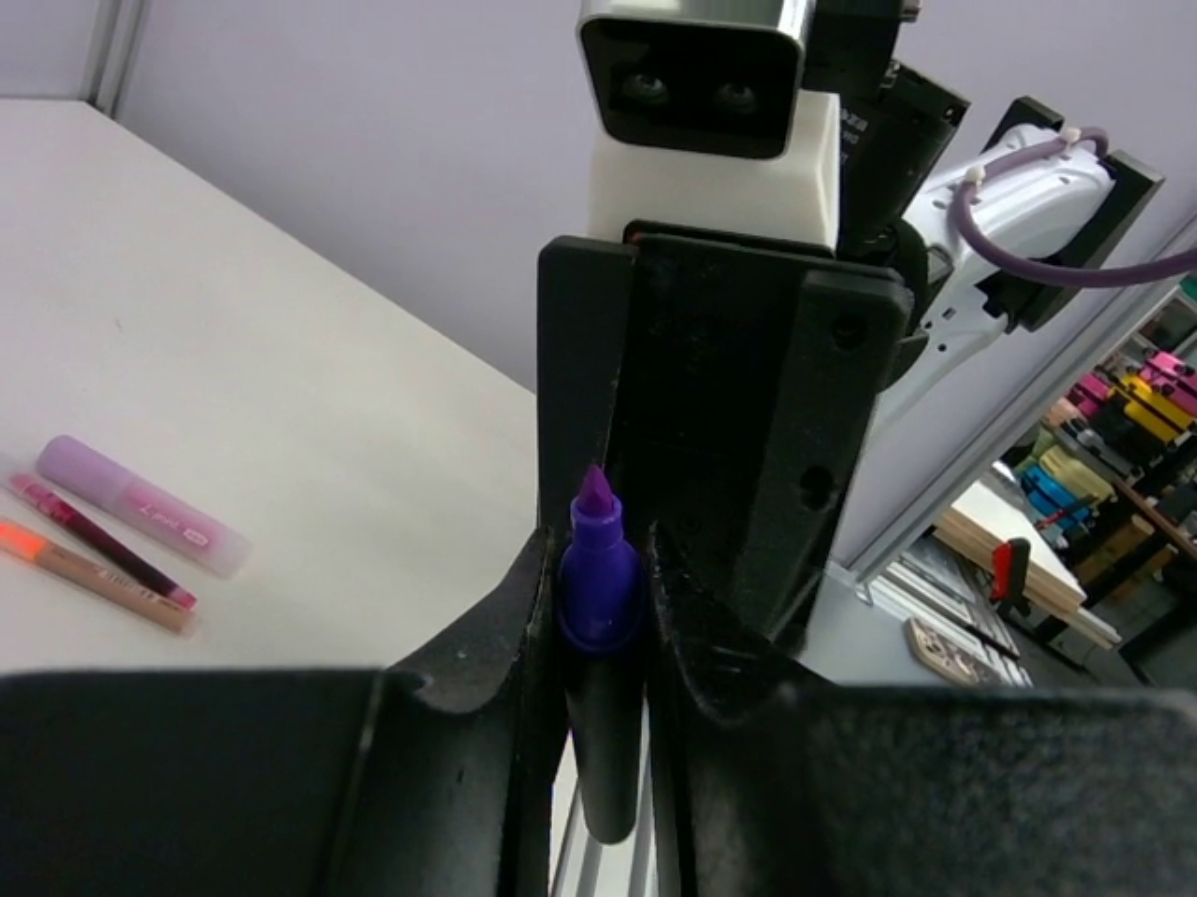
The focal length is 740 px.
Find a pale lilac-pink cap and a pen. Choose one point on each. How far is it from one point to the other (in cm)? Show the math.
Pale lilac-pink cap: pixel (72, 466), depth ≈ 38.8 cm
Pen: pixel (40, 496), depth ≈ 37.3 cm
Gap across the image ≈ 1.6 cm
Depth gap = 38.8 − 37.3 = 1.5 cm
Straight-line distance = √(gap across the image² + depth gap²) = √(1.6² + 1.5²) = 2.2 cm
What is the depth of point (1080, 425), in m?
4.05
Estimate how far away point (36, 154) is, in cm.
62.1
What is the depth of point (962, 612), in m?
1.01
